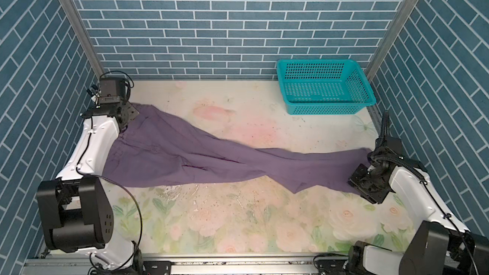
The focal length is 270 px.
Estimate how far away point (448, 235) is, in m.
0.424
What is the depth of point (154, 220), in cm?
85.1
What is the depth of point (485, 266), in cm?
40.5
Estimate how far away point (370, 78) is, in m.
1.236
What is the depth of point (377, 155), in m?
0.720
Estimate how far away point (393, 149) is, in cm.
69.3
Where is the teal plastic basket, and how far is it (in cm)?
(316, 86), 121.7 cm
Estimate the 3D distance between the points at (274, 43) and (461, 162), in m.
0.709
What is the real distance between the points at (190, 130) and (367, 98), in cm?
70.2
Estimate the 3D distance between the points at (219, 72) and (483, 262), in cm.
100.6
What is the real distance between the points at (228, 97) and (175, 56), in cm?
28.5
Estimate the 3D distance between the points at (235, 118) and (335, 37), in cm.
51.8
